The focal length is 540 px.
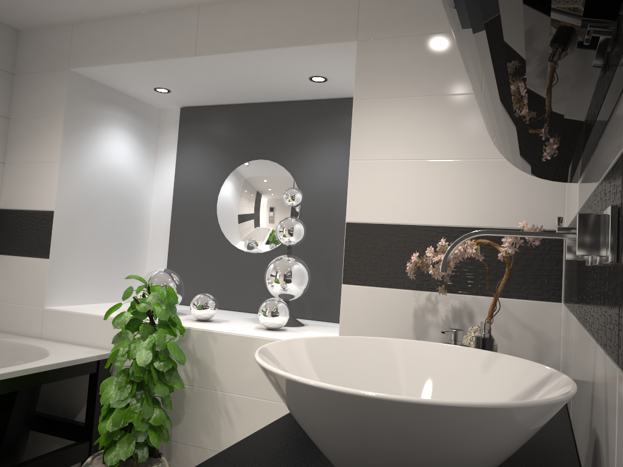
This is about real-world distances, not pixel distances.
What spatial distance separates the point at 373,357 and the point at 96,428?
2.10 metres

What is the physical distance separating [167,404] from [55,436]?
3.08 ft

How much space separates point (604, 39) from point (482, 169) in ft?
5.59

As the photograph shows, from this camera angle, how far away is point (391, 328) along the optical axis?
230 centimetres

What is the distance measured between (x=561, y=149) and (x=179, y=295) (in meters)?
2.48

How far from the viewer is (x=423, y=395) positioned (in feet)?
3.77

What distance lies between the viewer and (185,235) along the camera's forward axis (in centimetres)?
374

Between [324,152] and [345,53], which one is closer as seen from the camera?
[345,53]

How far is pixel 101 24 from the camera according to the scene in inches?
123

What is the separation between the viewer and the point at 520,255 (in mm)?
2133

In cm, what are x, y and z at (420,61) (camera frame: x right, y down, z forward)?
(48, -68, 237)

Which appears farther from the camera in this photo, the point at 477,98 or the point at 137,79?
the point at 137,79

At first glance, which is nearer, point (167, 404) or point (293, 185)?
point (167, 404)

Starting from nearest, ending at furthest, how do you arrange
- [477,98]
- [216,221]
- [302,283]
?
[477,98]
[302,283]
[216,221]

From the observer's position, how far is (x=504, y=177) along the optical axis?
2.18 m

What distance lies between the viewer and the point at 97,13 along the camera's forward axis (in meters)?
3.04

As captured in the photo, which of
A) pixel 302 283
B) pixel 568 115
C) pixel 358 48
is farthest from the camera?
pixel 302 283

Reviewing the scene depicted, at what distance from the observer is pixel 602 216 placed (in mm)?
755

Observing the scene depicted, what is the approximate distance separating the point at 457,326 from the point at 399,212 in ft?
1.75

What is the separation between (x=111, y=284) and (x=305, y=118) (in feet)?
5.49

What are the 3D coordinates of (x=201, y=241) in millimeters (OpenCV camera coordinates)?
(-754, 173, 3684)

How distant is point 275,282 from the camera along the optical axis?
296 centimetres

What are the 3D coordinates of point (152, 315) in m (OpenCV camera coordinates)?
(-0.75, 0.47, 2.55)
